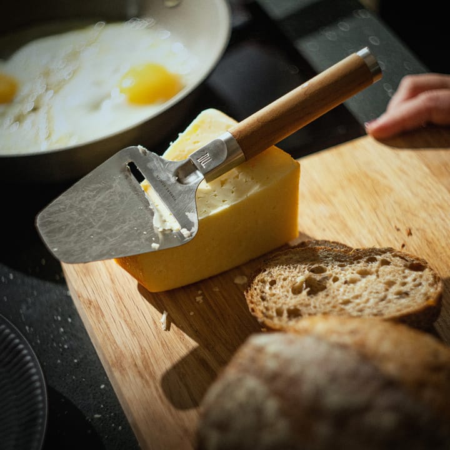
Actual length of the stainless steel cap on handle near 370,62, please. Report lengths in centimetres. Leave out the unit. 2.2
So how long's the cheese slicer near 168,187? Report lengths in centimetres. Leave out the unit. 22.6
what depth is the block of cheese near 225,212 at
Report lengths in centimetres. Leave out the unit. 48.9
